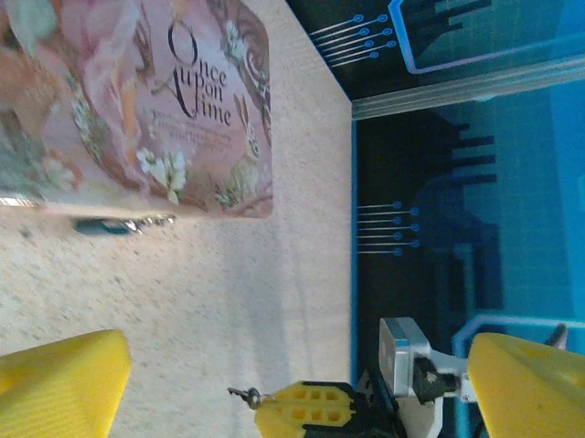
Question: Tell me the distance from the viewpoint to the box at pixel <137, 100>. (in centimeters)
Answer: 19.0

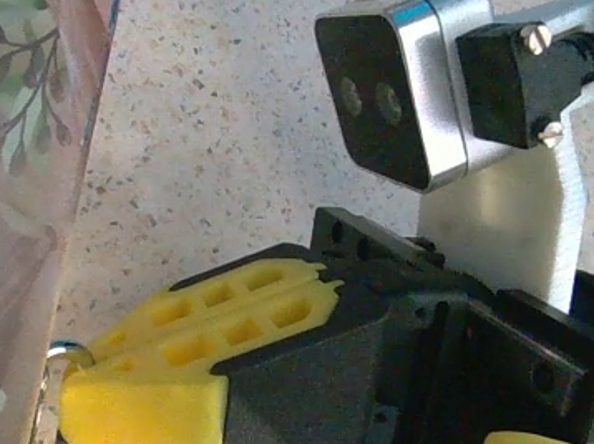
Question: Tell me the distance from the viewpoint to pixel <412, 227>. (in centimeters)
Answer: 31.2

